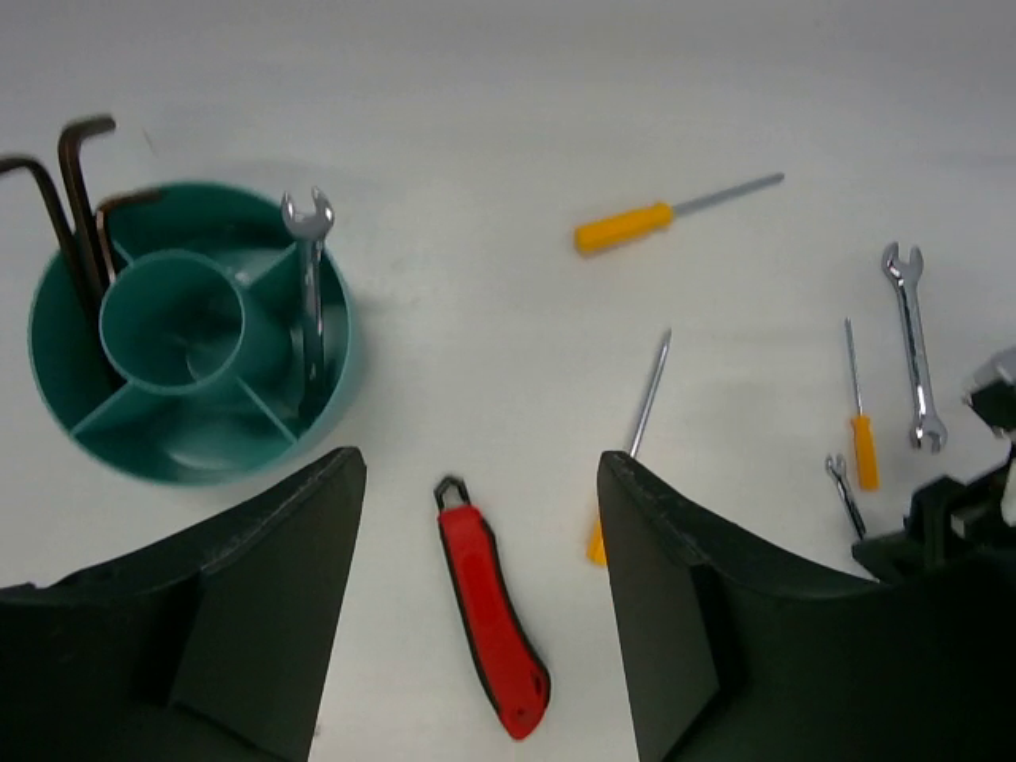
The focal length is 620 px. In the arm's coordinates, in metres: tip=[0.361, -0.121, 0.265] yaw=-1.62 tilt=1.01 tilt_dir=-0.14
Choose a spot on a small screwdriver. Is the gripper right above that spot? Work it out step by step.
Small screwdriver: at (594, 237)
Spot straight below the gripper: (437, 465)
Offset right in the image ≈ 0.097 m
Offset up in the image ≈ 0.145 m
Image right, in the arm's axes = (cos(yaw), sin(yaw)) = (cos(-1.62), sin(-1.62)) = (-0.049, -0.999)
Image up, in the arm's axes = (-sin(yaw), cos(yaw)) = (0.999, -0.049)
Move = offset right * image right + offset up * image up = 0.097 * (-0.049, -0.999) + 0.145 * (0.999, -0.049) = (0.140, -0.104) m
Target = tip + move = (0.361, -0.121) + (0.140, -0.104) = (0.501, -0.225) m
Length of the move = sqrt(0.140^2 + (-0.104)^2) = 0.174 m
Lined up (within 0.02 m)? 0.174 >= 0.02, so no
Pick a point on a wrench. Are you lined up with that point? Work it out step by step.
Wrench: at (905, 273)
Spot straight below the gripper: (437, 465)
Offset right in the image ≈ 0.328 m
Offset up in the image ≈ 0.135 m
Image right, in the arm's axes = (cos(yaw), sin(yaw)) = (cos(-1.62), sin(-1.62)) = (-0.049, -0.999)
Image up, in the arm's axes = (-sin(yaw), cos(yaw)) = (0.999, -0.049)
Move = offset right * image right + offset up * image up = 0.328 * (-0.049, -0.999) + 0.135 * (0.999, -0.049) = (0.119, -0.334) m
Target = tip + move = (0.361, -0.121) + (0.119, -0.334) = (0.480, -0.455) m
Length of the move = sqrt(0.119^2 + (-0.334)^2) = 0.355 m
Lined up (within 0.02 m)? 0.355 >= 0.02, so no
